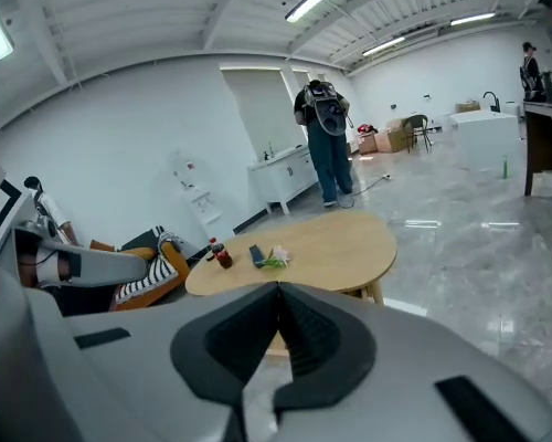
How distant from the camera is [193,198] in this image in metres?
1.739

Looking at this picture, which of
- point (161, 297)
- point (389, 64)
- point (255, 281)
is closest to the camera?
point (255, 281)

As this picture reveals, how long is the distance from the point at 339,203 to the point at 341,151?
655 millimetres

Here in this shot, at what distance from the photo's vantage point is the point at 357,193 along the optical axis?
201.8 cm

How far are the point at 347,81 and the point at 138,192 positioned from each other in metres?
6.262

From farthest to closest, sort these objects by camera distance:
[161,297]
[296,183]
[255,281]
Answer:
[296,183] > [161,297] > [255,281]

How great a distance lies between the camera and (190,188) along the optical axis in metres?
1.738

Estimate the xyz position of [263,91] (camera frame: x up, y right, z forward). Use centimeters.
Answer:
(239.7, -25.9, 255.6)

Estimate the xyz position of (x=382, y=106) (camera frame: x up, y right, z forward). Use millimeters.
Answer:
(3442, 3271, 3832)

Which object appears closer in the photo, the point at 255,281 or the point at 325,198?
the point at 255,281

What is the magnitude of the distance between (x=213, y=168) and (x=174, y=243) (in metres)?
1.170

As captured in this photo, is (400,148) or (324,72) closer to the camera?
(400,148)

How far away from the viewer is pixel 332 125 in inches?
62.89

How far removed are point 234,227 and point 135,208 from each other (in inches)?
51.84

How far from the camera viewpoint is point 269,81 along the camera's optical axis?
103.27 inches

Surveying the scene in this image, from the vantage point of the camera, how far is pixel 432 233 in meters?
0.924

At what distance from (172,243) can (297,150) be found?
2043mm

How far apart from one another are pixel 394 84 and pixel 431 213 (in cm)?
485.1

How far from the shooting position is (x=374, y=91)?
370.2 cm

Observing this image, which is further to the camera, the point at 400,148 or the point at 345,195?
the point at 400,148

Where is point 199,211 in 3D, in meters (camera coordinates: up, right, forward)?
(0.095, -0.866, 1.794)

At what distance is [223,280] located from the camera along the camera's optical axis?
0.712 metres

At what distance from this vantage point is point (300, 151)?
2420mm
